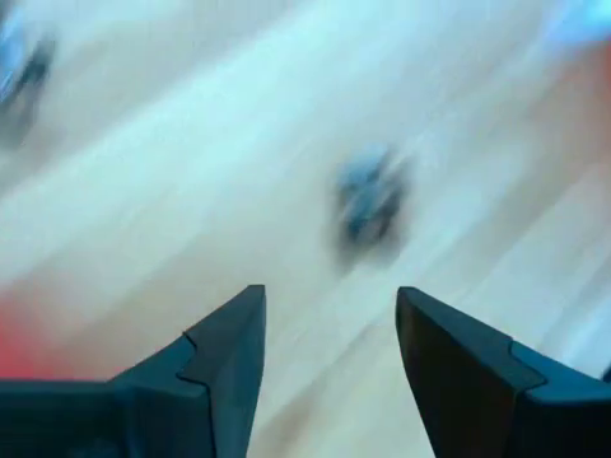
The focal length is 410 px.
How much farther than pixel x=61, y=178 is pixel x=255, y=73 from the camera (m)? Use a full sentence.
How much farther pixel x=255, y=73 is than pixel x=61, y=178 from the camera: 0.052 m.
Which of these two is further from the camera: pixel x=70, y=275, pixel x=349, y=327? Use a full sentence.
As for pixel x=70, y=275 and pixel x=349, y=327, the farther away is pixel x=349, y=327.
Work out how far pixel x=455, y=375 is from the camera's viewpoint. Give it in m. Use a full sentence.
In camera coordinates, pixel x=455, y=375 has a depth of 0.074 m.
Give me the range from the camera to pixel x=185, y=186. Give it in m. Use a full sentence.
Measured from the camera, pixel x=185, y=186 is 0.287 m away.
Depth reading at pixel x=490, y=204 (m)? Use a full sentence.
The camera sees pixel x=490, y=204 at a depth of 0.392 m.
